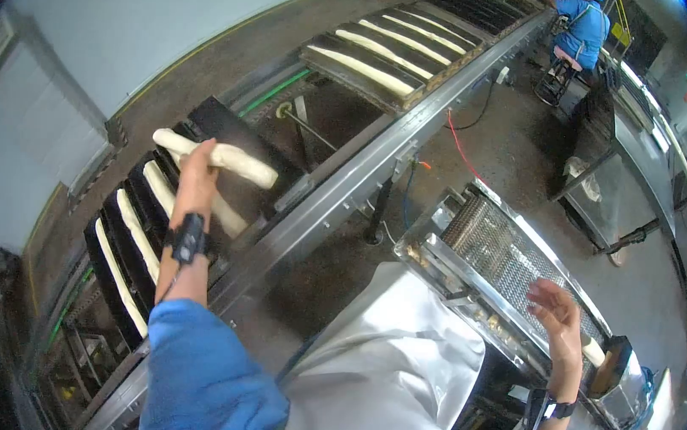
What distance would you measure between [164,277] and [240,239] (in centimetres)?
17.8

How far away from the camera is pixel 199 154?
0.372m

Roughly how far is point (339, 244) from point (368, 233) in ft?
0.523

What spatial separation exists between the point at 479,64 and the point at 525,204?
1.141m

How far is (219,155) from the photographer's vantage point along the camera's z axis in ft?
1.478

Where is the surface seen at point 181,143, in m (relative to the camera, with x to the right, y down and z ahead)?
(-0.346, -0.153, 0.466)

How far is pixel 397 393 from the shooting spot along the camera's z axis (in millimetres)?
263

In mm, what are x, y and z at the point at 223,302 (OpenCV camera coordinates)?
(-238, 173, 458)

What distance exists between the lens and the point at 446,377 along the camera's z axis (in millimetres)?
496

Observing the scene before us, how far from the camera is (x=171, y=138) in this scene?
47.5 centimetres

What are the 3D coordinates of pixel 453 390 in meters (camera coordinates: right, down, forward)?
(0.255, 0.407, 0.467)

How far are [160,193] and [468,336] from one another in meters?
0.882

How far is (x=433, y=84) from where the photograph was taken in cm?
59.9

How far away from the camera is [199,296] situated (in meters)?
0.319

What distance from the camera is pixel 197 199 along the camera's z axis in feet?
1.146

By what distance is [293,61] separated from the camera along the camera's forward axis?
663 mm

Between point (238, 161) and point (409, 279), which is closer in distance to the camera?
point (238, 161)

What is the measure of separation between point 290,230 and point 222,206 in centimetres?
14.4

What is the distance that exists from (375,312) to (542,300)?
0.344 metres
